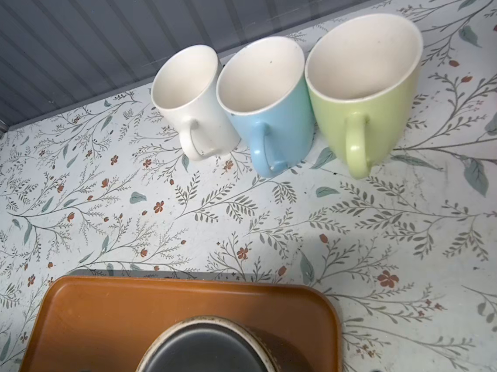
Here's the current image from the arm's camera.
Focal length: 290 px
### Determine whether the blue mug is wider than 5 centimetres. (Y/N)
Y

